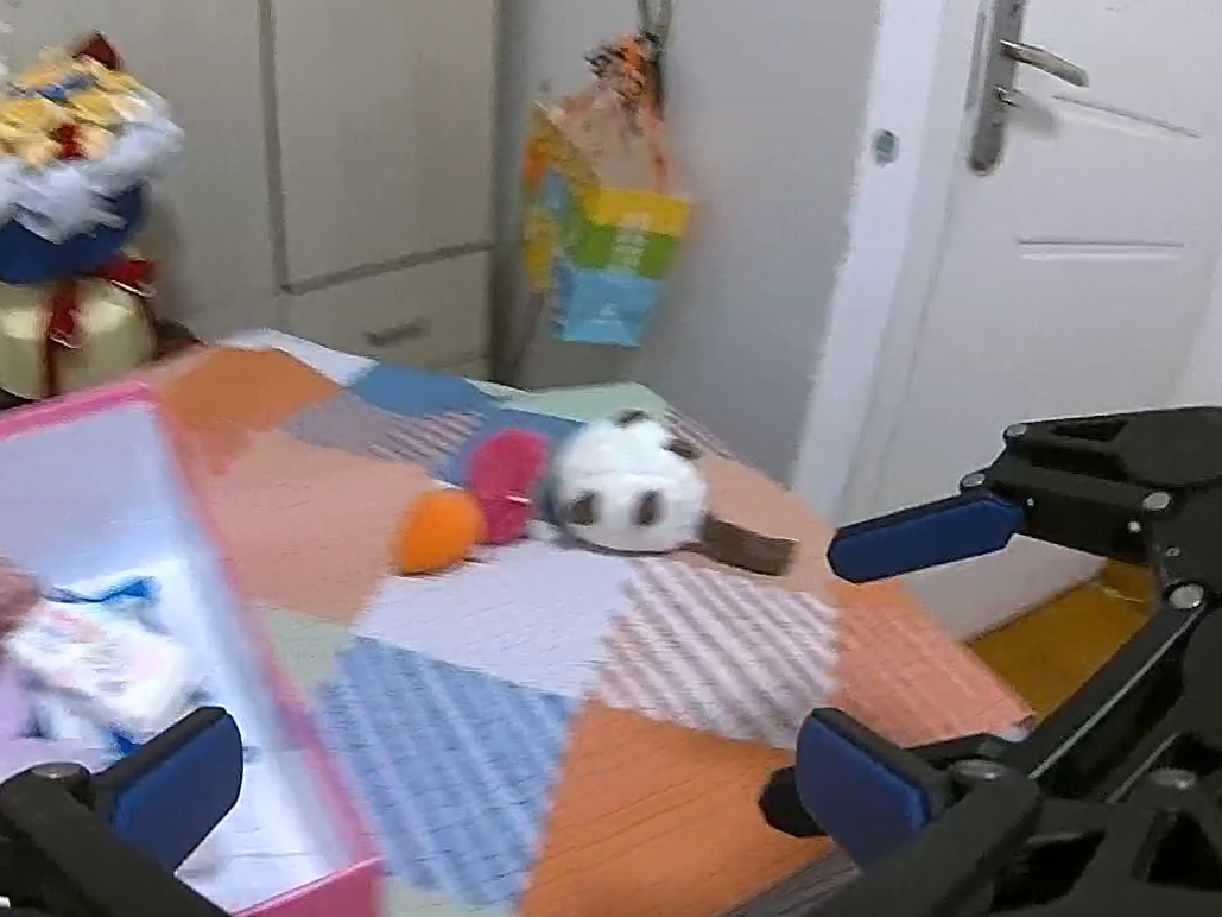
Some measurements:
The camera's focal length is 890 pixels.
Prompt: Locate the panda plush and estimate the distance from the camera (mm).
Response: (626, 491), 465 mm

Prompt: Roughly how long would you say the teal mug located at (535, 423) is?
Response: No teal mug visible

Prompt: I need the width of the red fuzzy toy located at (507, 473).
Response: 42 mm

